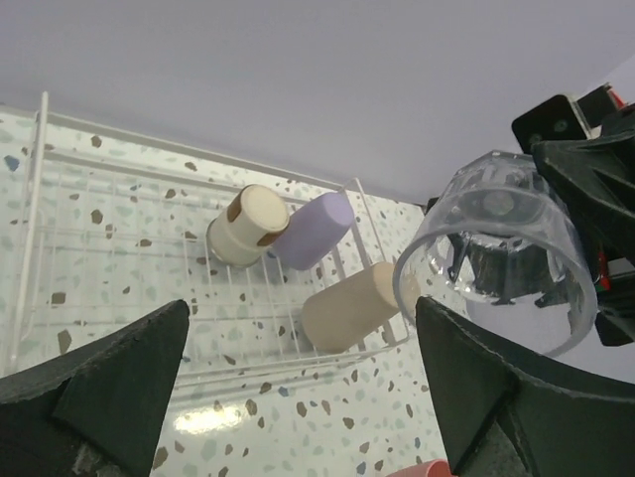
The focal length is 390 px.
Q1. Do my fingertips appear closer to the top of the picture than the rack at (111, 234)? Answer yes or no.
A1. No

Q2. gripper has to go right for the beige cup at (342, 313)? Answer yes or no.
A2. Yes

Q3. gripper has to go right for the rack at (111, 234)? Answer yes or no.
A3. No

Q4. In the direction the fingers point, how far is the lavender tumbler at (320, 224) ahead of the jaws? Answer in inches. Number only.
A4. 10

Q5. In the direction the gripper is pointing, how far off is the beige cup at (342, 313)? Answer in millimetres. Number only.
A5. 165

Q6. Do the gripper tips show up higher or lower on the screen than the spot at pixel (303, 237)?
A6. Lower

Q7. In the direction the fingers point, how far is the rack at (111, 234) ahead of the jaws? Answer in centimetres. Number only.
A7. 23

